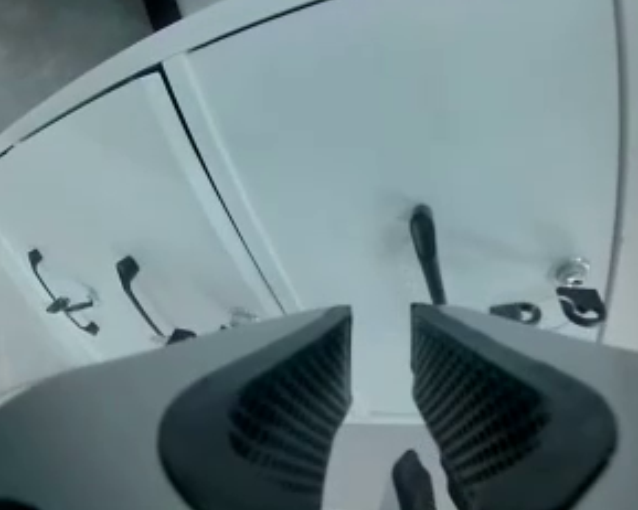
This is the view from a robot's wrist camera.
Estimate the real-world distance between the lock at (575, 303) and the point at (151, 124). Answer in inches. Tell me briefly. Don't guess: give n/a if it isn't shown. Approximately 8.9 inches.
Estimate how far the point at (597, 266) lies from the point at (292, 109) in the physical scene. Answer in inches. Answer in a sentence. My estimate is 6.5 inches.
